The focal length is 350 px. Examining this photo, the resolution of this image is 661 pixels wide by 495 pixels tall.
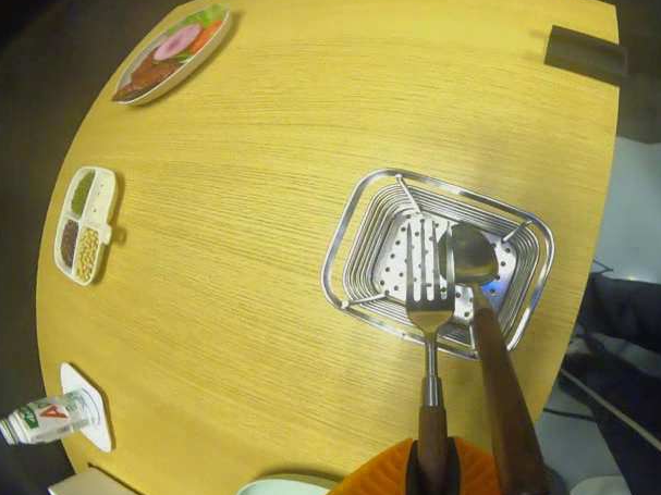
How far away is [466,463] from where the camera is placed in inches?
3.91

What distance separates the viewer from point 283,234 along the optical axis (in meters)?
0.29

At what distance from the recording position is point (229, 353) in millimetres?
293

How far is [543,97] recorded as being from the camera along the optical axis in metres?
0.23

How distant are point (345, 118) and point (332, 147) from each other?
0.03 metres

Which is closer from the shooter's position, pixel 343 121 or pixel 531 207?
pixel 531 207

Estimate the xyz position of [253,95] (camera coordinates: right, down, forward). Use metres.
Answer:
(-0.094, -0.182, 0.330)

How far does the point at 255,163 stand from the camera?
0.31 meters

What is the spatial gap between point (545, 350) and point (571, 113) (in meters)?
0.22

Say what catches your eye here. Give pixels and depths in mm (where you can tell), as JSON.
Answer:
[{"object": "bottle", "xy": [48, 420]}, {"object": "fork", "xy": [431, 306], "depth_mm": 163}, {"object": "spoon", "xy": [501, 388]}, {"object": "divided dish", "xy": [87, 222]}, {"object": "wooden table", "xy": [257, 313], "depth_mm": 287}, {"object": "wire cutlery holder", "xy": [355, 225]}]

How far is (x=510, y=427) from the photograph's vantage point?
3.22 inches

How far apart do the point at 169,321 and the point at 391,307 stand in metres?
0.23

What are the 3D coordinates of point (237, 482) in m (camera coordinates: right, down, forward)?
(-0.123, 0.264, 0.278)

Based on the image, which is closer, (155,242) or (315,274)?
(315,274)

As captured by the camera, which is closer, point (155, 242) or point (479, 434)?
point (479, 434)

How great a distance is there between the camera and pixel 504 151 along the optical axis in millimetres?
233

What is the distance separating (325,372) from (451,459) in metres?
0.16

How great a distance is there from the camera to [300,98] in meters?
0.31
